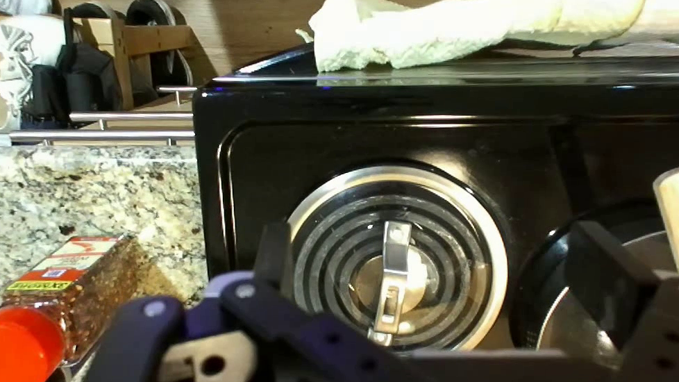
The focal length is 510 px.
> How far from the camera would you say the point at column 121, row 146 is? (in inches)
17.9 in.
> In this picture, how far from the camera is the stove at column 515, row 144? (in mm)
378 mm.
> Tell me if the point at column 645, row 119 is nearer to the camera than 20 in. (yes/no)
Yes.
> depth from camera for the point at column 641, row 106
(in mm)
364 mm.
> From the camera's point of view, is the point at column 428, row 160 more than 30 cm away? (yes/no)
Yes.
